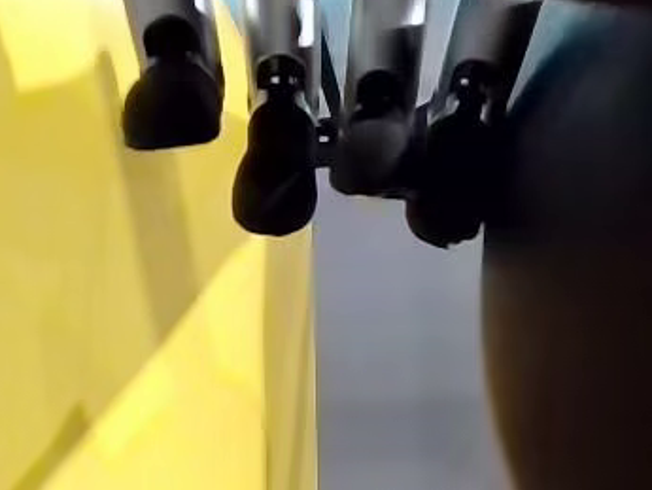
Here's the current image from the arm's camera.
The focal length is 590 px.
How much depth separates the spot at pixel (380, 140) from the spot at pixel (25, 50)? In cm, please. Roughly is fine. 4
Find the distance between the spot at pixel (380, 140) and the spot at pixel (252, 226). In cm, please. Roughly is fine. 3
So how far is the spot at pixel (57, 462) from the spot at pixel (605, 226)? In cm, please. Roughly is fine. 14
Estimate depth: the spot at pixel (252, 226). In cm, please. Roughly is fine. 12
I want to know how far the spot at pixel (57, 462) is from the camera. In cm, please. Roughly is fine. 15
